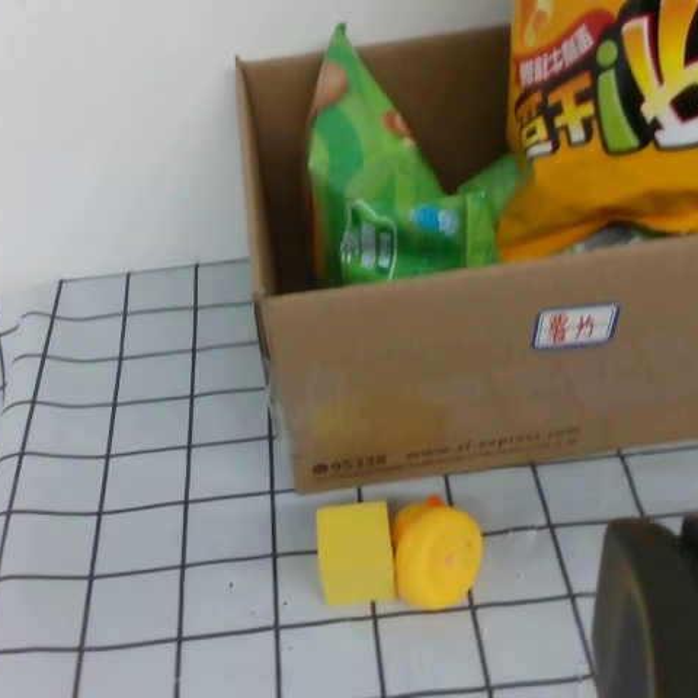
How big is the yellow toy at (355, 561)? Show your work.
True span ~ 4.9 cm
Opposite edges: (350, 504), (360, 603)
Apparent span = sqrt((360 - 350)**2 + (603 - 504)**2) = 100 px
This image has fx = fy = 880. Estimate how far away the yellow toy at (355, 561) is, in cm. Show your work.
Distance = focal length * true span / apparent span = 880 * 4.9 / 100 = 43.1 cm
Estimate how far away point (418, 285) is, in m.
0.375
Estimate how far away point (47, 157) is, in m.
0.565
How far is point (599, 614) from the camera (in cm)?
11.5
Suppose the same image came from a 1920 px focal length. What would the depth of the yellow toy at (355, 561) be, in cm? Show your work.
Distance = focal length * true span / apparent span = 1920 * 4.9 / 100 = 94.1 cm
